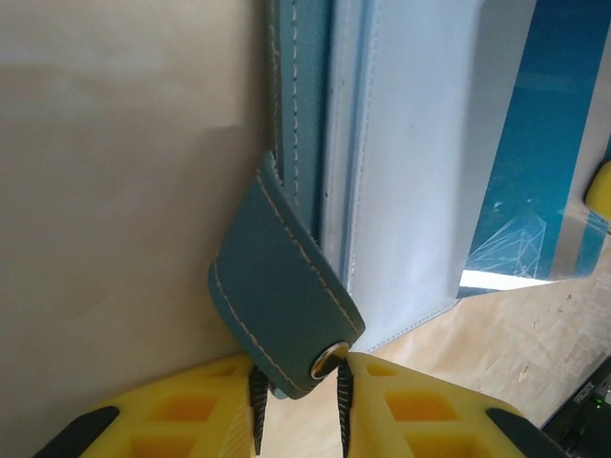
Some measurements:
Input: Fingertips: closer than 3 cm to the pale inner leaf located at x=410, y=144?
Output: no
